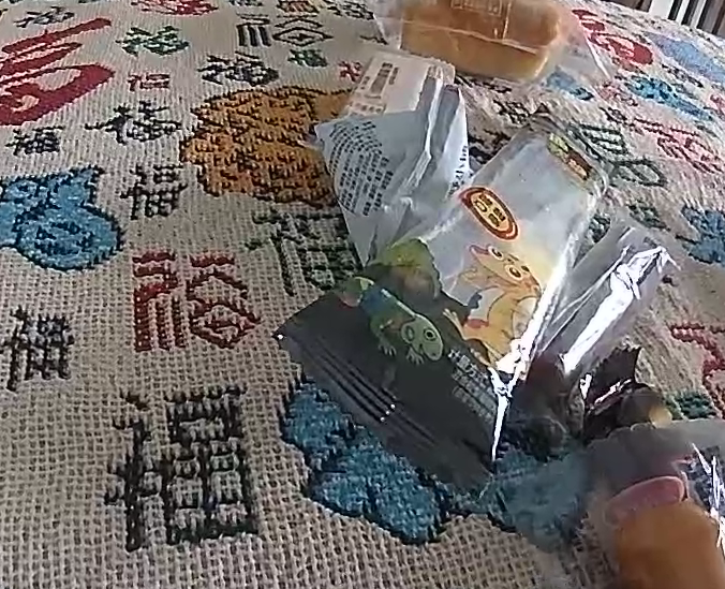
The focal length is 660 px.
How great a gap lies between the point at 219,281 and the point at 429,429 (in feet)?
0.275

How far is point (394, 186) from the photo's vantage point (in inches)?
6.73

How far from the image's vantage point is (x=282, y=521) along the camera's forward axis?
124mm

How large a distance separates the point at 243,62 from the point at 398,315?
208 mm

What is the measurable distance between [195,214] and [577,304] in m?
0.112

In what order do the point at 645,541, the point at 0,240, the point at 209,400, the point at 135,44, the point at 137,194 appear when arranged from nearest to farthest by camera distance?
1. the point at 645,541
2. the point at 209,400
3. the point at 0,240
4. the point at 137,194
5. the point at 135,44

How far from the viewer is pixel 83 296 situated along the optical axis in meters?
0.161

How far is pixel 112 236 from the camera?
182mm

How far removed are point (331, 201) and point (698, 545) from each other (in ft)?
0.482

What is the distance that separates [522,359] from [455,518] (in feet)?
0.118

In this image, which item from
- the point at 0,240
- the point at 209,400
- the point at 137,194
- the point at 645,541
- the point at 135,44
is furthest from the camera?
the point at 135,44

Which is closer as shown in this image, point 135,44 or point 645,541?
point 645,541

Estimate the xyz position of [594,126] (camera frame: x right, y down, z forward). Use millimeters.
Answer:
(114, -85, 305)

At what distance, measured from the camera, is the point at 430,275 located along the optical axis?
13.2 centimetres

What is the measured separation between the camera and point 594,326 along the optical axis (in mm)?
163

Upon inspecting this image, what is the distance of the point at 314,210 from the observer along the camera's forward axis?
0.674 feet

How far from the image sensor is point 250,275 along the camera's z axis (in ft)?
0.582

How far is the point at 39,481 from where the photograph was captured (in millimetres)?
119

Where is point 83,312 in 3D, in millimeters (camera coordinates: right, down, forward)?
(-70, 3, 157)

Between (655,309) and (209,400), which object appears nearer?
(209,400)

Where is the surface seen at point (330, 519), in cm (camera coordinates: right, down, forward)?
(-0.6, 4.5, 12.6)

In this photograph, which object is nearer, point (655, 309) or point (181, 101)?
point (655, 309)

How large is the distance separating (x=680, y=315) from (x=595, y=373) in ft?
0.249
